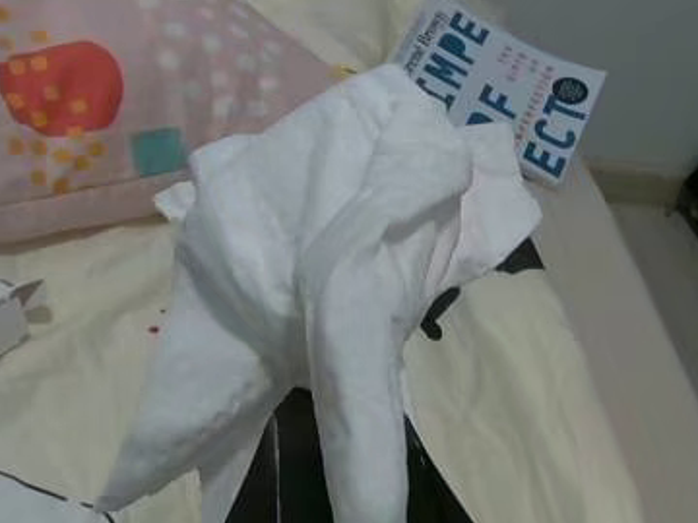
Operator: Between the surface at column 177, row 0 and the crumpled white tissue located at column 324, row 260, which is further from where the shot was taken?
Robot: the surface at column 177, row 0
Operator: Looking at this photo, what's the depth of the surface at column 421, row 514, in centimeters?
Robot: about 7.5 cm
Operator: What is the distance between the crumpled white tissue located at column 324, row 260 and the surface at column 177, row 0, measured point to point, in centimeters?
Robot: about 46.2 cm
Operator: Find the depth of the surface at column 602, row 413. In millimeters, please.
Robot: about 508 mm
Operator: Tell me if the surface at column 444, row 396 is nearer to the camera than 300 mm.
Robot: no
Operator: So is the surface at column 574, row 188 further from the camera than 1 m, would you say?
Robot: no
